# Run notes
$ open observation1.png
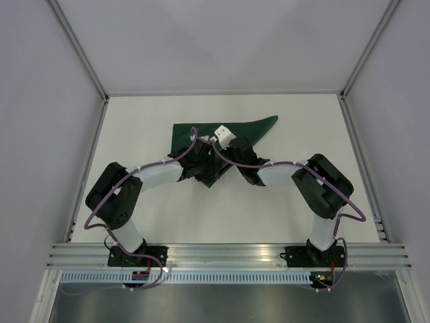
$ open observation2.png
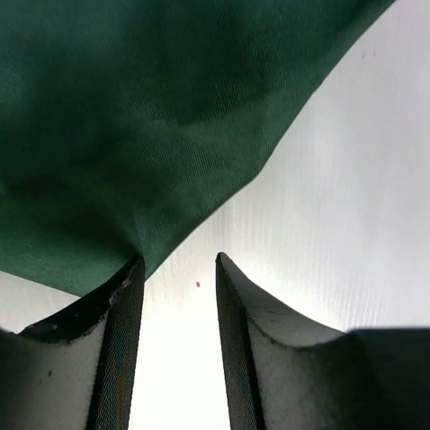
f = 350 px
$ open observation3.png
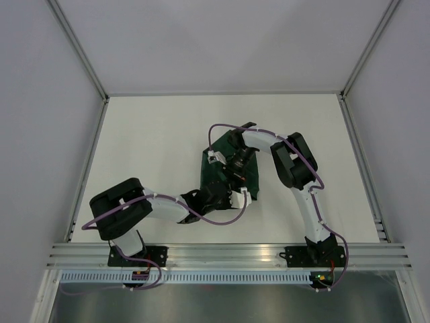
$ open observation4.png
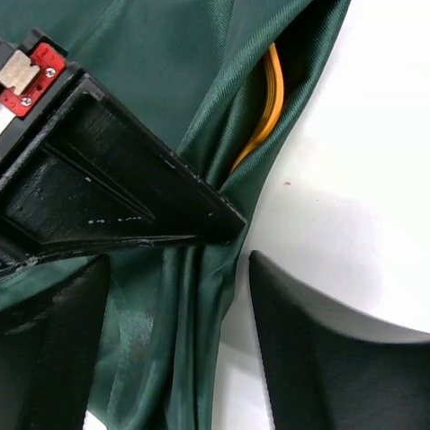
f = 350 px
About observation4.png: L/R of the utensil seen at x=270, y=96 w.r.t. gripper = right
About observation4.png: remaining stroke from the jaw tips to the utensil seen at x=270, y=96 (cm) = 4.1
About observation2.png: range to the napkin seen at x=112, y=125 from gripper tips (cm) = 6.0
